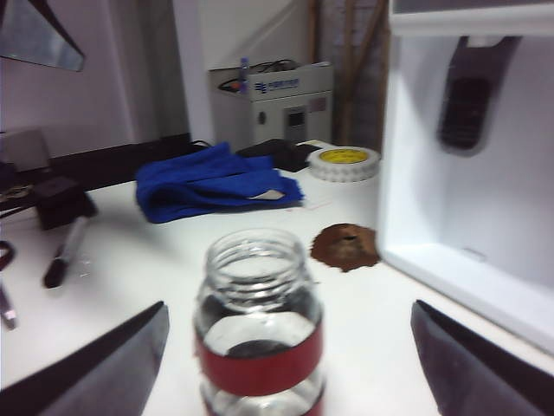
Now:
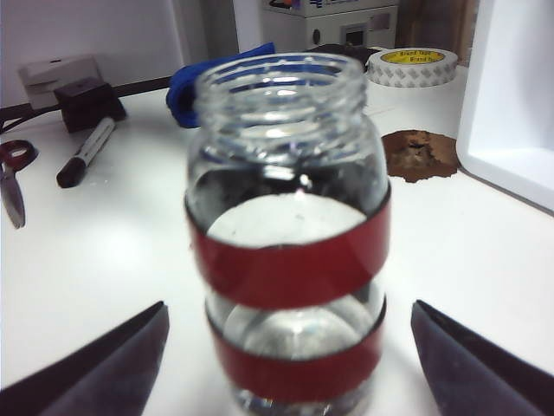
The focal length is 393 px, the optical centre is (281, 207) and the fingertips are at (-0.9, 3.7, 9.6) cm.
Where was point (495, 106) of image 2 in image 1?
[399, 214]
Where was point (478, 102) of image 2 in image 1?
[386, 211]
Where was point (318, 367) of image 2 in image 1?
out of view
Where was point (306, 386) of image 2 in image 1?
out of view
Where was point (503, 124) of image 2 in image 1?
[407, 227]
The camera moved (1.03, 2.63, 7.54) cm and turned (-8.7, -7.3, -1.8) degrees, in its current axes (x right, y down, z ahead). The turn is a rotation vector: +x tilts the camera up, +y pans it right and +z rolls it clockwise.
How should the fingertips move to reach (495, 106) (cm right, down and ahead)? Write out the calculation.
Same point in image 1: (399, 214)
Lens distortion: small
With the camera's turn undone = (399, 214) rotated by (8.7, 7.3, 1.8) degrees = (458, 158)
Parallax in y = 158 - 106 = 52 px
Pixels from centre = 158 - 207 = -49 px
Depth = (focal length · move down - pixels from centre · move ahead) / parallax = (393 · 2.63 - (-49) · 7.54) / 52 = (1033.59 - (-369.46)) / 52 = 1403.05 / 52 = 27.0 cm
Right of the camera = (x - centre x) · depth / focal length = (495 - 281) · 27.0 / 393 = 14.7 cm
Down from the camera = (y - centre y) · depth / focal length = (106 - 207) · 27.0 / 393 = -6.9 cm
Offset = (right, down, depth) - fingertips = (14.7, -6.9, 27.0) - (-0.9, 3.7, 9.6) = (15.6, -10.6, 17.4) cm
Would the fingertips close on that exact spot? no
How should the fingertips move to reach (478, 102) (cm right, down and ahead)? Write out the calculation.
Same point in image 1: (386, 211)
Lens distortion: small
With the camera's turn undone = (386, 211) rotated by (8.7, 7.3, 1.8) degrees = (444, 154)
Parallax in y = 154 - 102 = 52 px
Pixels from centre = 154 - 207 = -53 px
Depth = (focal length · move down - pixels from centre · move ahead) / parallax = (393 · 2.63 - (-53) · 7.54) / 52 = (1033.59 - (-399.62)) / 52 = 1433.21 / 52 = 27.6 cm
Right of the camera ≈ 13.6 cm
Down from the camera ≈ -7.3 cm
Offset = (right, down, depth) - fingertips = (13.6, -7.3, 27.6) - (-0.9, 3.7, 9.6) = (14.5, -11.0, 18.0) cm
Would the fingertips close on that exact spot? no
